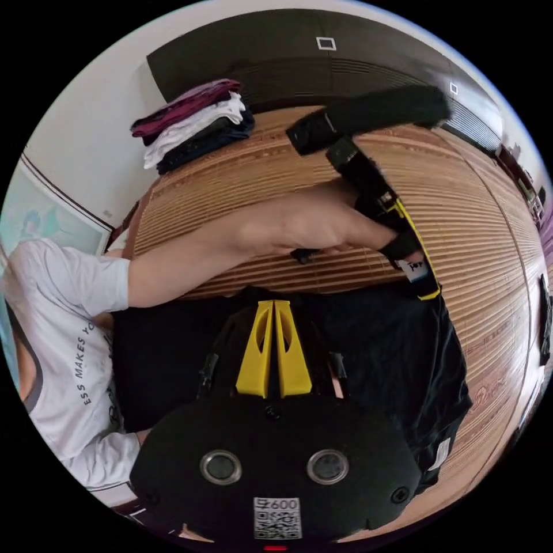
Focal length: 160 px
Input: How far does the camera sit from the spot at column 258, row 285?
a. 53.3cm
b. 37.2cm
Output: b
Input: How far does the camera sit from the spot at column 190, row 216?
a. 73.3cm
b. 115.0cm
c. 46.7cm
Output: c
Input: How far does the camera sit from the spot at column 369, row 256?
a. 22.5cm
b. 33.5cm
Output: b
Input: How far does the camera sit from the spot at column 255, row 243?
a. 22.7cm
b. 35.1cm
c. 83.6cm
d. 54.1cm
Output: a
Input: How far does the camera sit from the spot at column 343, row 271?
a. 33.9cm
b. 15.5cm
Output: a
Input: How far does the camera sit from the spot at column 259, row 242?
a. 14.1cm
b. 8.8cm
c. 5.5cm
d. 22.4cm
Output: d
